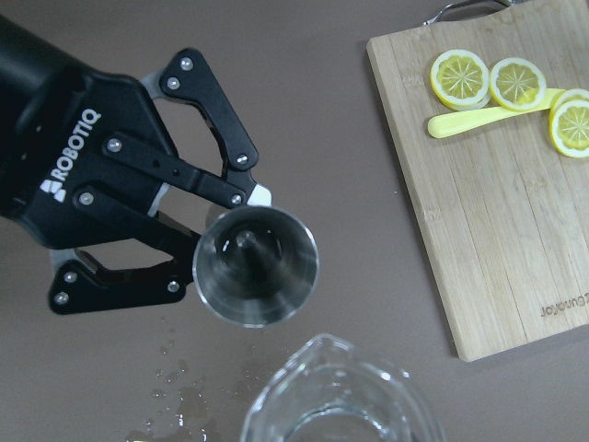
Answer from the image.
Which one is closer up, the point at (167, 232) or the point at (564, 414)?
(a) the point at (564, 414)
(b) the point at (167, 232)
(b)
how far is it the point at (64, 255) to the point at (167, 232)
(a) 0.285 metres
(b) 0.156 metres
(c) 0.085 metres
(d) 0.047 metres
(d)
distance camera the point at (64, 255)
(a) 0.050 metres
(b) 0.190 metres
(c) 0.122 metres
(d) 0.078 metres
(b)
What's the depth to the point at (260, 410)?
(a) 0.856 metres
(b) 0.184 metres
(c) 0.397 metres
(c)
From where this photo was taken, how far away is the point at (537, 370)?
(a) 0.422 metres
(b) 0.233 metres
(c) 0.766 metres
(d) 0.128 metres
(a)
